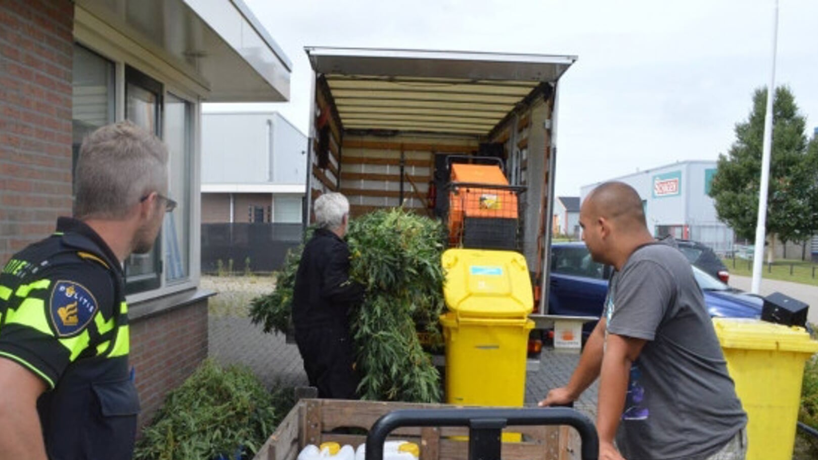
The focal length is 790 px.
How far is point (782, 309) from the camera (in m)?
5.734
